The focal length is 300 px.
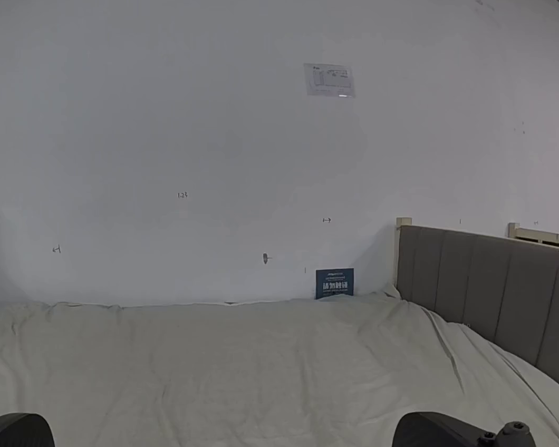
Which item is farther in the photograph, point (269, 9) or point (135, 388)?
point (269, 9)

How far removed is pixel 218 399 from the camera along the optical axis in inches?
19.88

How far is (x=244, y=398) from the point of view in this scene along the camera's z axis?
20.24 inches

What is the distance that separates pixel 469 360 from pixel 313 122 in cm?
106.0

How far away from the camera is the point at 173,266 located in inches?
47.45

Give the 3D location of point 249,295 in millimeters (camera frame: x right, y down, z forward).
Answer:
(-127, 308, 1253)

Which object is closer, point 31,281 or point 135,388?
point 135,388

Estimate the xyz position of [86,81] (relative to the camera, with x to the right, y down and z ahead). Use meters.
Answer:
(-0.858, -0.711, 1.121)

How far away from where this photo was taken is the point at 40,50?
3.500 feet

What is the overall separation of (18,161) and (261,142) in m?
1.197

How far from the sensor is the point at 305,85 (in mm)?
1264

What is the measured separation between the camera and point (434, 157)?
4.464ft

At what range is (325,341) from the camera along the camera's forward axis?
78.1cm

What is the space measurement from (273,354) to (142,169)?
934mm

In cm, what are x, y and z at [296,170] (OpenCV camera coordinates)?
(7.3, -22.5, 126.9)

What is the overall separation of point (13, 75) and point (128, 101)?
776mm

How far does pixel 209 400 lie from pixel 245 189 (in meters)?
0.889

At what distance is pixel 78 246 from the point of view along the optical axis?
3.745 ft

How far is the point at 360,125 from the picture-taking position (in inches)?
51.30

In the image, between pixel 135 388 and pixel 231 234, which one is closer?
pixel 135 388

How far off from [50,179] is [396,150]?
160.8 centimetres
